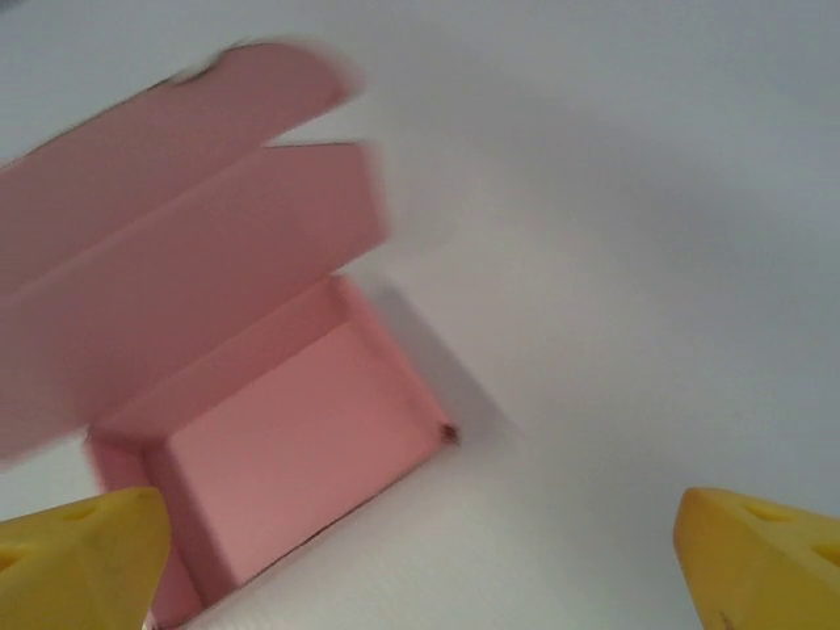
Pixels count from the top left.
Query: To get the lid centred in the shot as soon as possible, should the camera turn right or left?
(1) left
(2) right
Result: 1
Query: If a printed copy of the photo were rotated by 180 degrees once, where would the lid be, left or right?
(1) left
(2) right
Result: 2
